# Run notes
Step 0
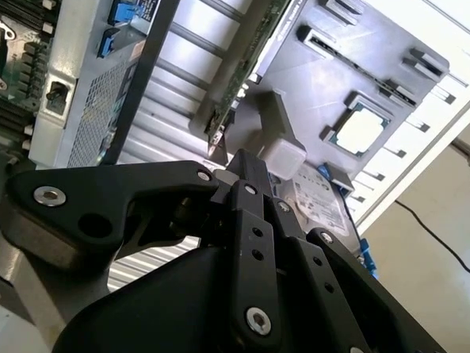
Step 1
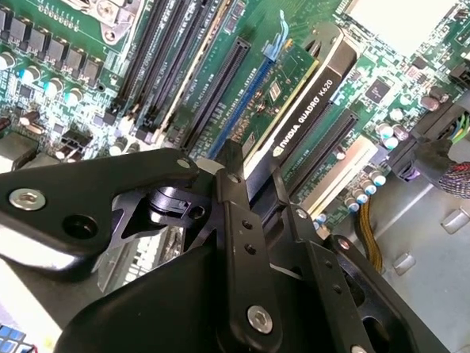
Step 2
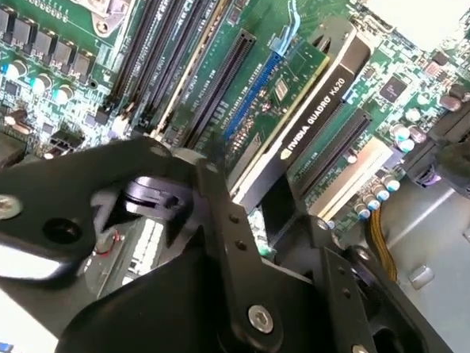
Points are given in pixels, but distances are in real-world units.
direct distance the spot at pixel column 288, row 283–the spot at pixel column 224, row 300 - 0.03 meters.
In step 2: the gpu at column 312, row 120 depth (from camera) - 0.12 meters.
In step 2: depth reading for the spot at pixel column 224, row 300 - 0.06 meters.
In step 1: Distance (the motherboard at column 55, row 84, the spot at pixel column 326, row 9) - 0.16 meters.
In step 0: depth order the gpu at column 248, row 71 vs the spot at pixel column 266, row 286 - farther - The gpu at column 248, row 71.
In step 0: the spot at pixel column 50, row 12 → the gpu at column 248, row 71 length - 0.19 meters.
